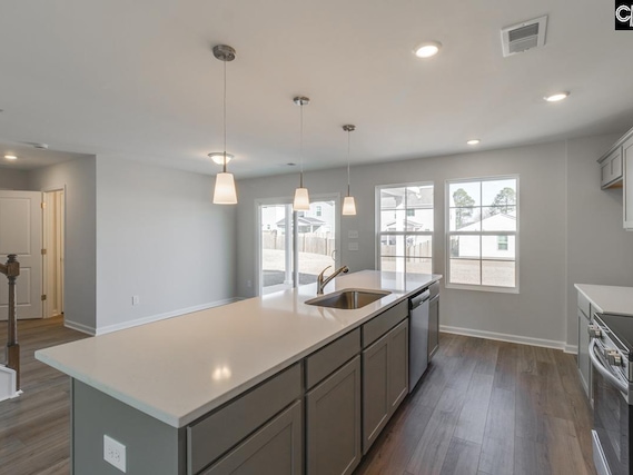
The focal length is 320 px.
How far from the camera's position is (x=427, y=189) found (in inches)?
186

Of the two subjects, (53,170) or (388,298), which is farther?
(53,170)

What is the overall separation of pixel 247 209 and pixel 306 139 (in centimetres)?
309

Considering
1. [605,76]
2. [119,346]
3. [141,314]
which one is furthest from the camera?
[141,314]

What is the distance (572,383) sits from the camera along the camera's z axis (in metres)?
3.02

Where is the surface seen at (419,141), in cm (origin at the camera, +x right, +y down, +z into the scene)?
(126, -116, 390)

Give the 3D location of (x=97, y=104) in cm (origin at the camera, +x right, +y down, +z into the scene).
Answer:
(-188, -115, 275)

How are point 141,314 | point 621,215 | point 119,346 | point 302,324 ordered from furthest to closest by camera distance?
point 141,314, point 621,215, point 302,324, point 119,346

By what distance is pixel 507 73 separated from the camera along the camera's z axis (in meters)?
2.24

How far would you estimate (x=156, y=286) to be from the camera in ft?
17.2

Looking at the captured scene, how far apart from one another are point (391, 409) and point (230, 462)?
1.60 metres

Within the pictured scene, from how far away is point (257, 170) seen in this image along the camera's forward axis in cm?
577

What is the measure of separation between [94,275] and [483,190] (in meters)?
5.51

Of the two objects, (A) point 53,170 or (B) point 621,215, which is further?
(A) point 53,170

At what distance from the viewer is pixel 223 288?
649cm

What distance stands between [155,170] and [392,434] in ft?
16.4

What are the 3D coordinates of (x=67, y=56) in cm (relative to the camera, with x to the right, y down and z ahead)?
(-155, -113, 200)

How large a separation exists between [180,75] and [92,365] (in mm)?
1929

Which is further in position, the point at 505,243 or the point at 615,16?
the point at 505,243

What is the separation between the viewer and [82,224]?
4.64 meters

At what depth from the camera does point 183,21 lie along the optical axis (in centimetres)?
168

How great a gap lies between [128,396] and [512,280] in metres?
4.46

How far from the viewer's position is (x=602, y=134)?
11.7ft
